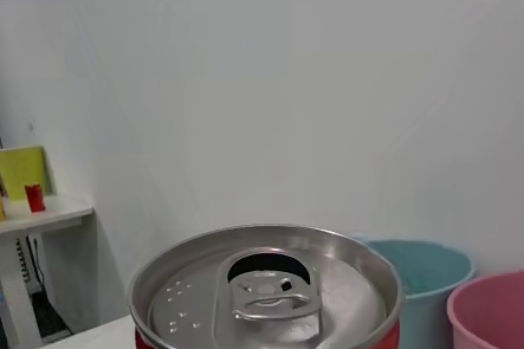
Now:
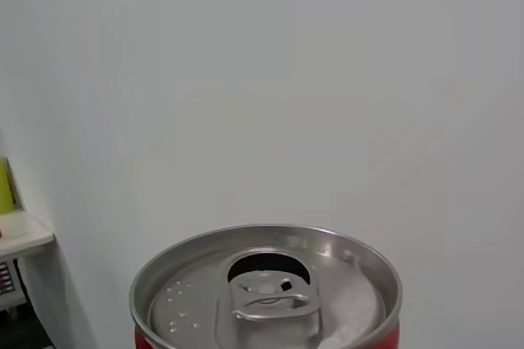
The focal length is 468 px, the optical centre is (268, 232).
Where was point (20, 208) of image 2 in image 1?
[53, 193]
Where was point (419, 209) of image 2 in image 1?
[417, 107]
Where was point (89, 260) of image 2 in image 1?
[134, 221]
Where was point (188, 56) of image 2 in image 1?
[259, 32]
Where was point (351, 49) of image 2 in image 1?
[379, 17]
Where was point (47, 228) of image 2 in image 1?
[86, 203]
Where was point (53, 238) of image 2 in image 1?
[92, 211]
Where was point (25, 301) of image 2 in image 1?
[40, 289]
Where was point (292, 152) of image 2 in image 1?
[336, 87]
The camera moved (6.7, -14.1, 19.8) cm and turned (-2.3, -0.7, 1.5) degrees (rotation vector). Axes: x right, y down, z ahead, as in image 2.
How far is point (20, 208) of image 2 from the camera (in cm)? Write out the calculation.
In image 1: (53, 193)
Lens distortion: small
Without the rotation = (53, 193) rotated by (2.3, 0.7, -1.5) degrees = (58, 180)
Disparity in x = 58 − 20 = 38 px
Pixels from centre = 58 − 268 = -210 px
Depth = (focal length × move right − pixels from centre × move ahead) / disparity = (468 × 6.7 − (-210) × 19.8) / 38 = (3135.6 − (-4158)) / 38 = 7293.6 / 38 = 191.9 cm
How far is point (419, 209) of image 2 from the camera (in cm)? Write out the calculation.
In image 1: (417, 107)
Lens distortion: small
Without the rotation = (417, 107) rotated by (2.3, 0.7, -1.5) degrees = (422, 82)
Disparity in y = 82 − 209 = -127 px
Pixels from centre = 82 − 232 = -150 px
Depth = (focal length × move down − pixels from centre × move ahead) / disparity = (468 × (-14.1) − (-150) × 19.8) / (-127) = (-6598.8 − (-2970)) / (-127) = -3628.8 / (-127) = 28.6 cm
